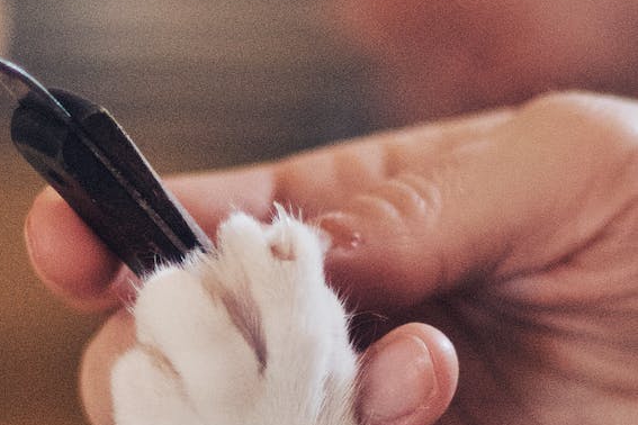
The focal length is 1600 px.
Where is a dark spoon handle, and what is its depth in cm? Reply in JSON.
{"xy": [105, 181], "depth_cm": 21.5}
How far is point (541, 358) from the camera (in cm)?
30.5
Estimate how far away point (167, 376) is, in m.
0.227
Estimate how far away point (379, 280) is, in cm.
27.0
